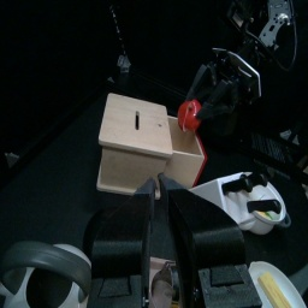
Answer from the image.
Is the gap between the camera and the surface at (x=261, y=104) smaller than 34 centimetres? True or false?
false
How much depth separates the surface at (x=200, y=238) from the surface at (x=290, y=84) in cm? Roughly is fine. Write numbers in words.
seventy-three centimetres
Estimate how far from the lens the surface at (x=219, y=263) is. Answer in cm. Roughly is fine. Write numbers in words.
six centimetres
